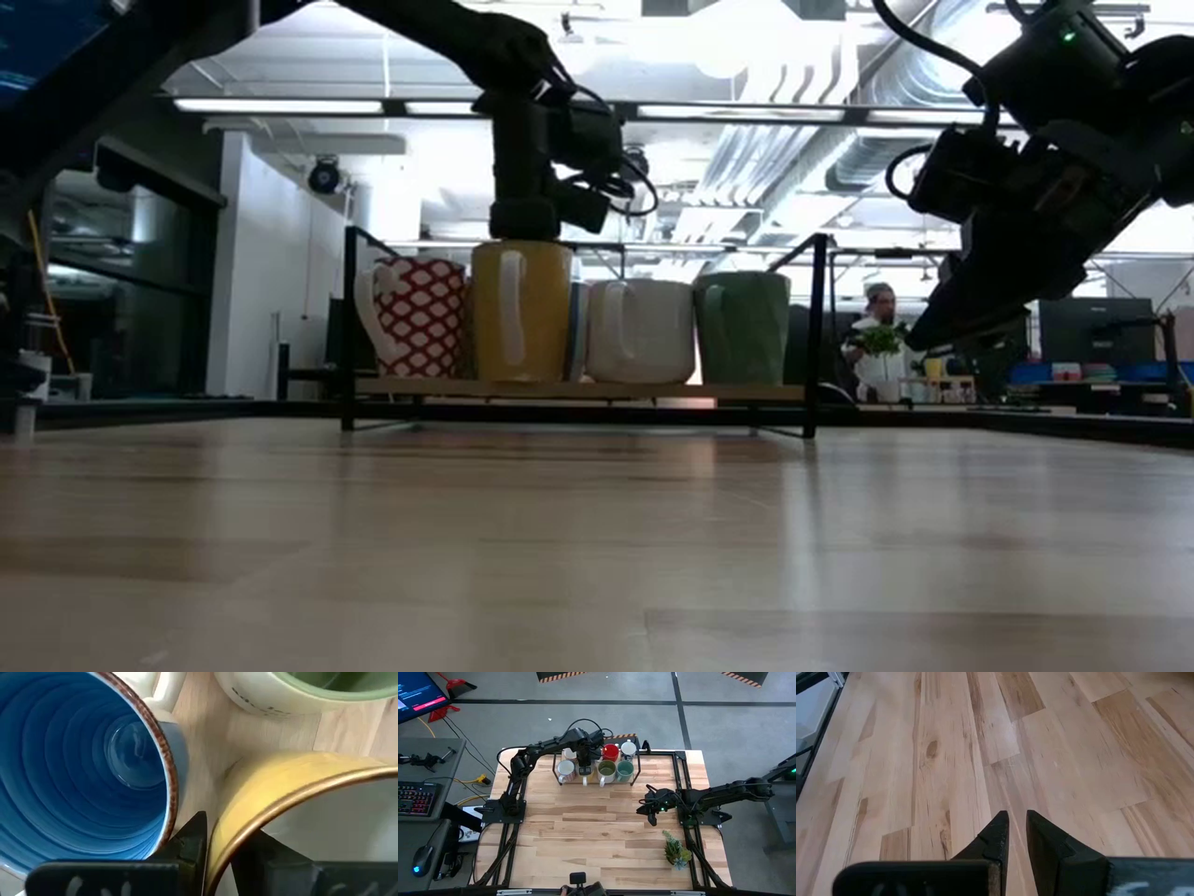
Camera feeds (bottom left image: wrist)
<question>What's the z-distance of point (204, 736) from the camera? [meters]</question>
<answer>0.159 meters</answer>
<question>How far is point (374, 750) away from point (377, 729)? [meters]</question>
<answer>0.019 meters</answer>
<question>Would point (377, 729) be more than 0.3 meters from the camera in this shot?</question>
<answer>nope</answer>
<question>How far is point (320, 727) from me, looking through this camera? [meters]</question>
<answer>0.191 meters</answer>
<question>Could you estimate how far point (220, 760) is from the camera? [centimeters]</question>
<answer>16.3 centimeters</answer>
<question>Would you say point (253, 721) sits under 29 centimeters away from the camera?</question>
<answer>yep</answer>
